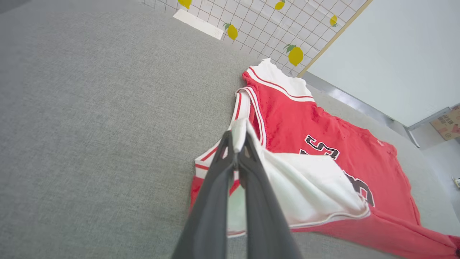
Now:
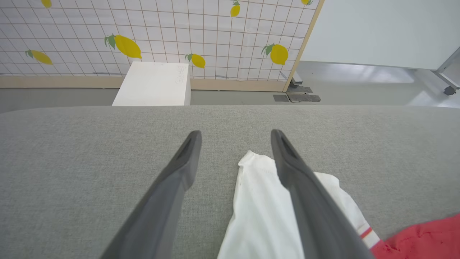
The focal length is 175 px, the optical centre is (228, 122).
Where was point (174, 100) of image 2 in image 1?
hidden
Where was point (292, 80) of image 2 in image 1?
hidden
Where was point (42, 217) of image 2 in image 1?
[155, 52]
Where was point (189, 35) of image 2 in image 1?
[236, 8]
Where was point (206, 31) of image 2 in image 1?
[250, 11]
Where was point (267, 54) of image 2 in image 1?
[287, 51]
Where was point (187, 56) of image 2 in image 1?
[225, 24]
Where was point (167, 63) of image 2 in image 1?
[207, 22]
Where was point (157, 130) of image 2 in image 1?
[219, 46]
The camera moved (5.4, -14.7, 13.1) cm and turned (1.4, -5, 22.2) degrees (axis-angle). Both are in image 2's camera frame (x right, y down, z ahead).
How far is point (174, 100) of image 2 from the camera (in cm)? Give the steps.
In image 1: hidden, so can't triangulate
Estimated depth ≈ 57.7 cm
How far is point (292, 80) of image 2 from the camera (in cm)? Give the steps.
In image 1: hidden, so can't triangulate
Estimated depth ≈ 86.1 cm
